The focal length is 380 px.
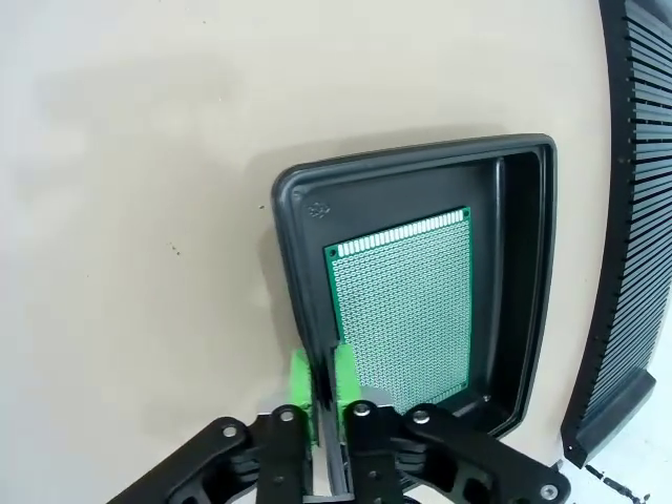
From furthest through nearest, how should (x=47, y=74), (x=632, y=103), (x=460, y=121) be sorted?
(x=632, y=103), (x=460, y=121), (x=47, y=74)

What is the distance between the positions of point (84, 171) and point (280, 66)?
0.08 m

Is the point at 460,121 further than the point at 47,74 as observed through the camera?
Yes

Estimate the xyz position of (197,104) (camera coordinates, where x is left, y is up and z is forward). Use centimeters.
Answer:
(4.8, 5.4, 12.1)

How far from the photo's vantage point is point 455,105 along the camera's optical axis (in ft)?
0.53

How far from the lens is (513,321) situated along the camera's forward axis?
0.621ft

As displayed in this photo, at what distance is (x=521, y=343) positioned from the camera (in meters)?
0.19

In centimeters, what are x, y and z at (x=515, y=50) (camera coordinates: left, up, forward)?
(-9.7, 11.1, 16.7)

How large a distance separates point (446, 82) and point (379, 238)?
0.08m

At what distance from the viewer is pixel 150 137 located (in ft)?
0.39

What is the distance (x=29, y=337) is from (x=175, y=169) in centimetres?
9.2

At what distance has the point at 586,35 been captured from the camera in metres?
0.19

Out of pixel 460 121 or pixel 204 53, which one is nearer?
pixel 204 53

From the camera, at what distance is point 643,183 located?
224 millimetres

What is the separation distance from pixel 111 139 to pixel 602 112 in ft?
0.97

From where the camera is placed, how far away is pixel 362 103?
14.5cm

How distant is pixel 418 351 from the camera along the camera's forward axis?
17.6 centimetres

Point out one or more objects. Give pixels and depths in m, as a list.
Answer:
- BCB (404, 305): 0.164 m
- tray (420, 158): 0.125 m
